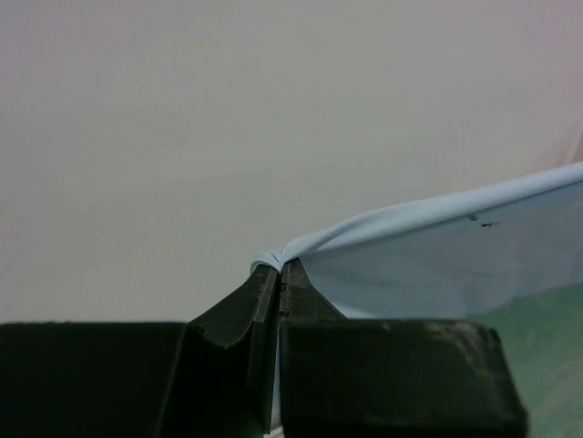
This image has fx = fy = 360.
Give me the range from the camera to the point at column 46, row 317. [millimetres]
Maybe 388 millimetres.
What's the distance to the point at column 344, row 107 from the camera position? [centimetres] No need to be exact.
About 45 centimetres.
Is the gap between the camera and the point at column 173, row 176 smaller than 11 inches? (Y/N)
N
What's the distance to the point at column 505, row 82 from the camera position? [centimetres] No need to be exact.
About 57 centimetres from the camera.
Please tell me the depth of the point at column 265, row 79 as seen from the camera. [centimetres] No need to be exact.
It's roughly 38 centimetres from the lens.
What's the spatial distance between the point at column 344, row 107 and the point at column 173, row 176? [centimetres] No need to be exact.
23 centimetres
